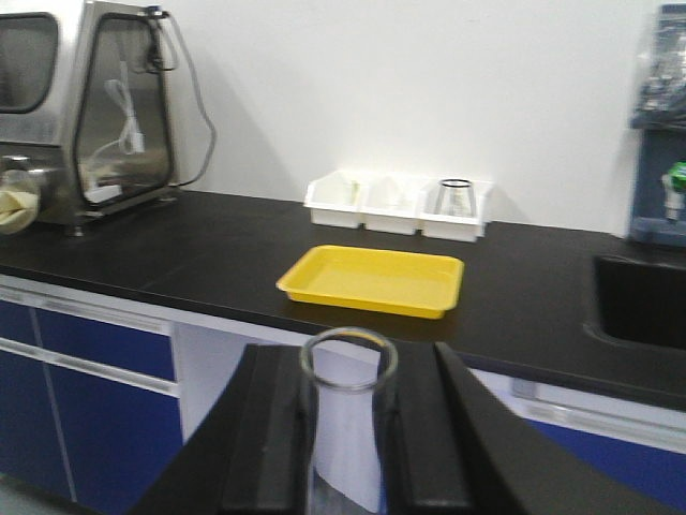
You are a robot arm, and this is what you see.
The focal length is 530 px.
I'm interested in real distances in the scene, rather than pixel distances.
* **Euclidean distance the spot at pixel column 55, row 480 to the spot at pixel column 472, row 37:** 5.2 feet
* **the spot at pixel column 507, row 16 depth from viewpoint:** 4.3 feet
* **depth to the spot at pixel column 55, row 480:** 4.6 feet
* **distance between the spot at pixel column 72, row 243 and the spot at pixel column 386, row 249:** 2.5 feet
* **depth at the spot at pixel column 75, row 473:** 4.4 feet
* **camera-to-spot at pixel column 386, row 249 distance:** 4.1 feet
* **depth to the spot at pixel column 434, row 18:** 4.5 feet
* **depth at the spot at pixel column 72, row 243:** 4.3 feet
